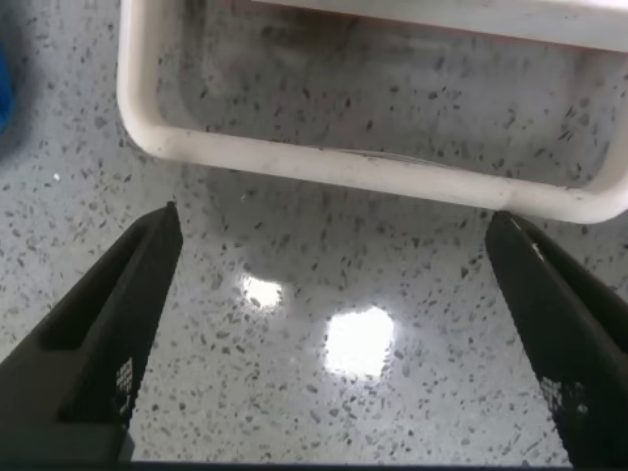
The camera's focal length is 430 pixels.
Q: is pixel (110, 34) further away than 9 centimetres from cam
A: Yes
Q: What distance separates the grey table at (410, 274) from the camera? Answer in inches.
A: 6.5
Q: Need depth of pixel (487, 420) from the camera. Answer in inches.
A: 6.9
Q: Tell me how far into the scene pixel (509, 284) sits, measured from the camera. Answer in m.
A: 0.114
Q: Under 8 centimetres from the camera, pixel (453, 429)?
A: No
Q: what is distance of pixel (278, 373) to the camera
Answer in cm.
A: 17.5
